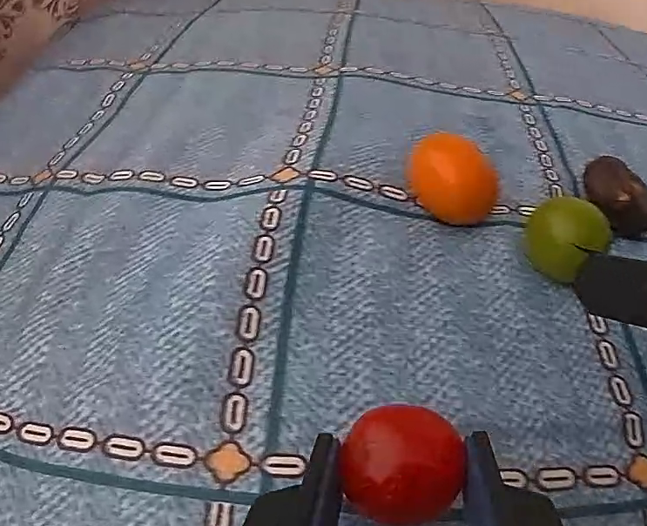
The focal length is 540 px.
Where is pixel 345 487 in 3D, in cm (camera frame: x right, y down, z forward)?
(0.4, 4.7, 10.7)

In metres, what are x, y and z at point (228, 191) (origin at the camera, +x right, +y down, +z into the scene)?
(-0.041, -0.031, 0.229)

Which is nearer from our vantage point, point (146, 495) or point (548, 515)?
point (548, 515)

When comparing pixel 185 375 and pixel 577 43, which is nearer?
pixel 185 375

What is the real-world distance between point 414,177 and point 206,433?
0.430ft

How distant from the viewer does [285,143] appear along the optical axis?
0.258 m

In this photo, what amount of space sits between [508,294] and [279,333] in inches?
3.40

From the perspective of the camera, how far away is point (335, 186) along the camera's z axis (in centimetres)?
23.0

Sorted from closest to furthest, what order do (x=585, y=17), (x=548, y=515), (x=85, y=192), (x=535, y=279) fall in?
(x=548, y=515), (x=535, y=279), (x=85, y=192), (x=585, y=17)

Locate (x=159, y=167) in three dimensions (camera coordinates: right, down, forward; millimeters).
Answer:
(-78, -46, 244)

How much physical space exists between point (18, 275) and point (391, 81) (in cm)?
23.8

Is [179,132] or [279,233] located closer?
[279,233]

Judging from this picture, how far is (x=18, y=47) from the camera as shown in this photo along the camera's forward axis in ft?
1.364

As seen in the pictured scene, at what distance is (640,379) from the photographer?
163 millimetres

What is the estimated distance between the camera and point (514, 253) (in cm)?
20.9

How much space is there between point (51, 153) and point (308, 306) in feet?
0.575

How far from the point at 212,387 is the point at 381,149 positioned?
0.149m

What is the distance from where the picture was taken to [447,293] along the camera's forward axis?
192 mm

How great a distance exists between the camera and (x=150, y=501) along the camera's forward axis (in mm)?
130

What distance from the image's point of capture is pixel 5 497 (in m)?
0.126

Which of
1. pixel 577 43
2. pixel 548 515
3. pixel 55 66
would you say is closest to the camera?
pixel 548 515

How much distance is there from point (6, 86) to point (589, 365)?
393mm

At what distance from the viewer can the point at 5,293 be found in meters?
0.184
